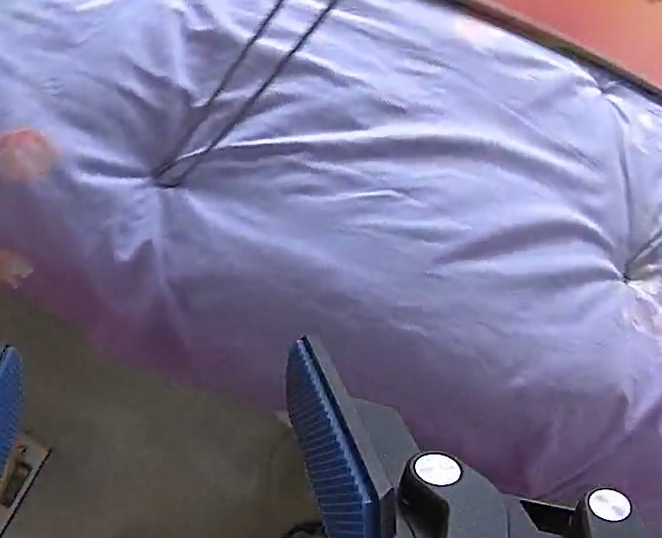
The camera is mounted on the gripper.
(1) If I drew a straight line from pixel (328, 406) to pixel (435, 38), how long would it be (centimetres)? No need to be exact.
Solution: 52 centimetres
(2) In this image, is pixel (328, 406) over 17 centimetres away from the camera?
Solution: No
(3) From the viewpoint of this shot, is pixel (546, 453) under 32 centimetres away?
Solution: No
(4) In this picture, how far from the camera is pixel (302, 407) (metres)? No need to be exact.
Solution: 0.11 metres
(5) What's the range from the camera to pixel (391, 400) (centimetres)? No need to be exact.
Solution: 45 centimetres
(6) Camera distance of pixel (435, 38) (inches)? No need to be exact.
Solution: 22 inches
